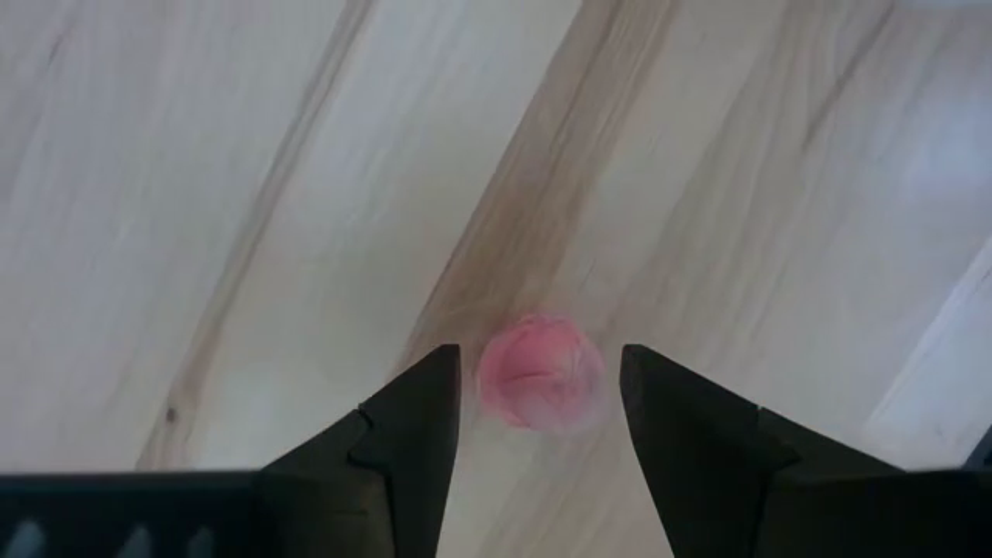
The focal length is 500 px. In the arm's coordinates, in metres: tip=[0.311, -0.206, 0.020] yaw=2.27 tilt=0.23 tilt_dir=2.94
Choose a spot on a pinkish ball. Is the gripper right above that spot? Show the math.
Pinkish ball: pixel (540, 372)
Where the gripper would land: (527, 344)
Offset right in the picture ≈ 0.003 m
Offset up in the picture ≈ -0.006 m
Picture right, in the arm's axes = (cos(yaw), sin(yaw)) = (cos(2.27), sin(2.27)) = (-0.644, 0.765)
Picture up, in the arm's axes = (-sin(yaw), cos(yaw)) = (-0.765, -0.644)
Move = offset right × picture right + offset up × picture up = 0.003 × (-0.644, 0.765) + (-0.006) × (-0.765, -0.644) = (0.003, 0.006) m
Goal = tip + move = (0.311, -0.206) + (0.003, 0.006) = (0.314, -0.200) m
Distance to move = √(0.003² + 0.006²) = 0.007 m
Lined up (within 0.02 m)? 0.007 < 0.02, so yes
